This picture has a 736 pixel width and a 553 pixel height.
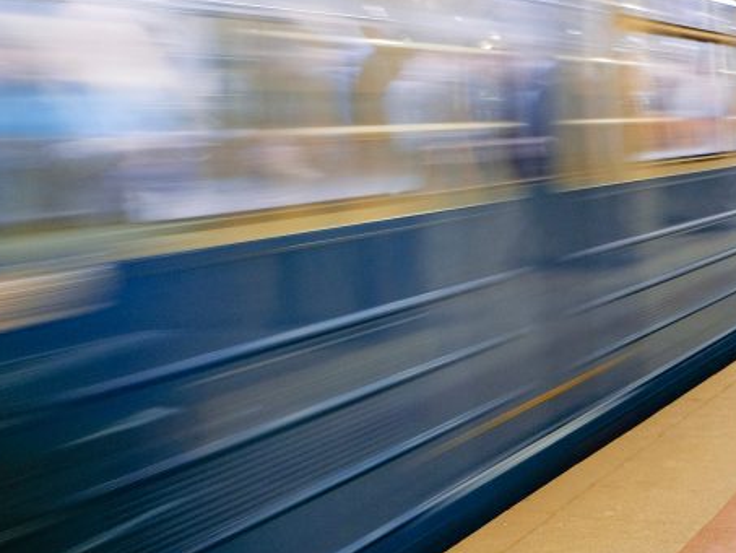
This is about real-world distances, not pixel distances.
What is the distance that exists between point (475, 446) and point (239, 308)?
157 centimetres

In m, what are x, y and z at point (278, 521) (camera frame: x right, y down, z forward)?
(-0.23, 0.64, 3.93)

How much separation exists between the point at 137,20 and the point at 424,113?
1.36m

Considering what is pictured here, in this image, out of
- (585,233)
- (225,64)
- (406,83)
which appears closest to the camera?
(225,64)

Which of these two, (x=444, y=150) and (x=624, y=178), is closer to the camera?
(x=444, y=150)

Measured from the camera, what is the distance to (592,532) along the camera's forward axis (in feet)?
16.9

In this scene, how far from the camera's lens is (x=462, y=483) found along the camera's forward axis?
4.99 meters

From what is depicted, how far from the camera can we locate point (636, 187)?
21.0 feet

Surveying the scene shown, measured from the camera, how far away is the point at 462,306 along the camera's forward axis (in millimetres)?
4866

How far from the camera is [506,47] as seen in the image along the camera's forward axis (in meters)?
5.15

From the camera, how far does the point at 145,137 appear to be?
3.43 m

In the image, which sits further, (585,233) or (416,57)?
(585,233)

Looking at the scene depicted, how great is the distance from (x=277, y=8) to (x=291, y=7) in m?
0.07

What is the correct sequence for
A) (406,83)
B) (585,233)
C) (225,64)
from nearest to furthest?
(225,64) < (406,83) < (585,233)

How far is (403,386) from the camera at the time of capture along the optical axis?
4.51 m

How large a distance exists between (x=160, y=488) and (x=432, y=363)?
4.59ft

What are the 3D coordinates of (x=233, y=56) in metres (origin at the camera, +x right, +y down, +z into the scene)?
(-0.34, -0.55, 3.74)

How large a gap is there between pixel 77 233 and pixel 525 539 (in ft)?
8.01

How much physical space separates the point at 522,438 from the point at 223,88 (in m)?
2.26

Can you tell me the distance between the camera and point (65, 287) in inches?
125

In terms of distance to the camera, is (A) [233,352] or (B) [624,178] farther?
(B) [624,178]

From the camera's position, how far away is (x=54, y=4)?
319 centimetres

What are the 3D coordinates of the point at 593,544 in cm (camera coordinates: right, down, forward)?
(78, 92, 503)
